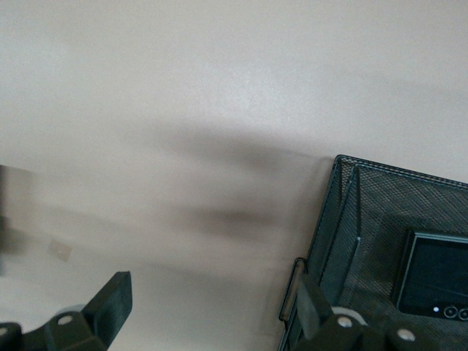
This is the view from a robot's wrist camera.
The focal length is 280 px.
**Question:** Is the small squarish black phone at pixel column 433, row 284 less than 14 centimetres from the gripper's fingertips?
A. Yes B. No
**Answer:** B

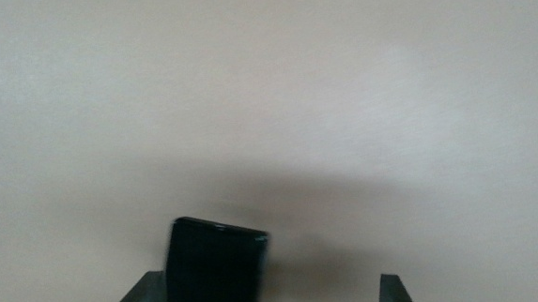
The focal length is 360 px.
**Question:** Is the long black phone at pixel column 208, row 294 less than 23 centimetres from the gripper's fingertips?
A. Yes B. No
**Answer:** A

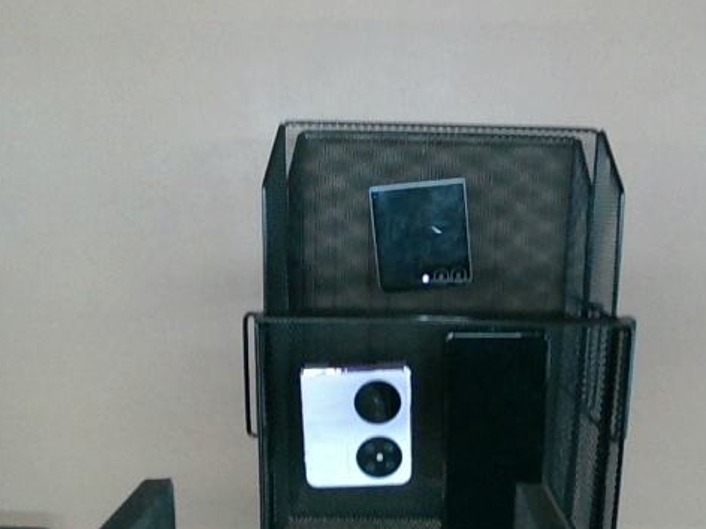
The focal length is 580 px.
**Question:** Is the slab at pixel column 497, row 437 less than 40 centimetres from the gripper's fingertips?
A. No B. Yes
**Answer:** B

